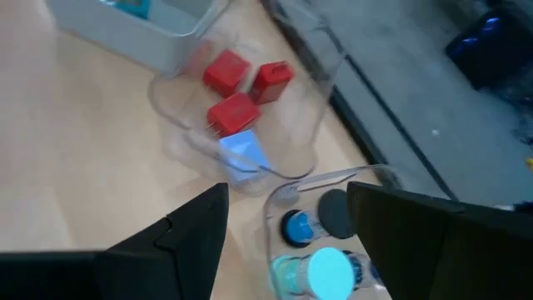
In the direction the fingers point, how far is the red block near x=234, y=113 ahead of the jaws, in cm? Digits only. 24.2
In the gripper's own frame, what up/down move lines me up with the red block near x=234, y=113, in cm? 2.3 down
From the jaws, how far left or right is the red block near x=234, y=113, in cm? 5.0 left
